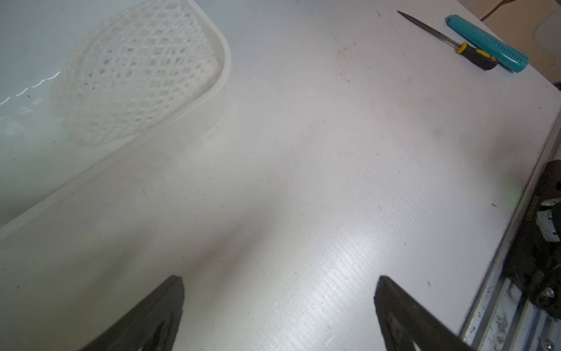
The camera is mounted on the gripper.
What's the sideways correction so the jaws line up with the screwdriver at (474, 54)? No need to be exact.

right 31 cm

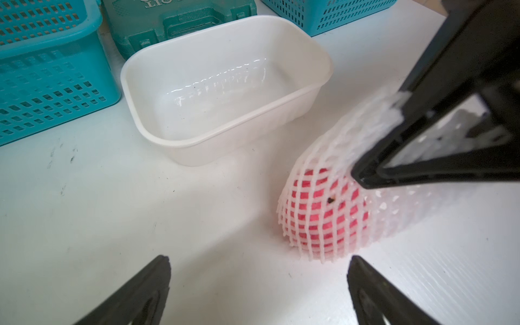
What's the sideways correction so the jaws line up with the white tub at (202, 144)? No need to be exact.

left 6 cm

